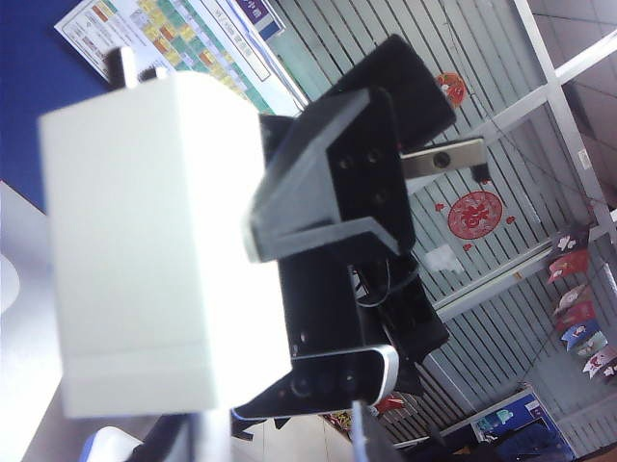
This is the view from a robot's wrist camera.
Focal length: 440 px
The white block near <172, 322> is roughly 0.04 meters across.
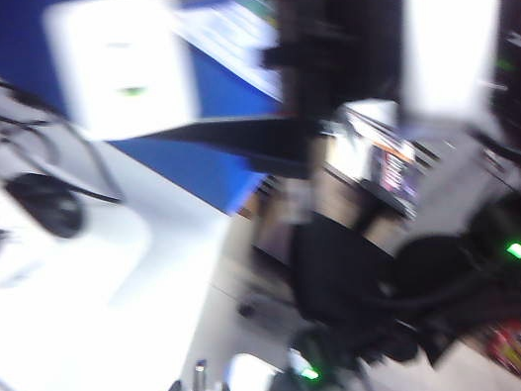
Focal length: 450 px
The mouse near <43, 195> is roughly 0.06 meters across.
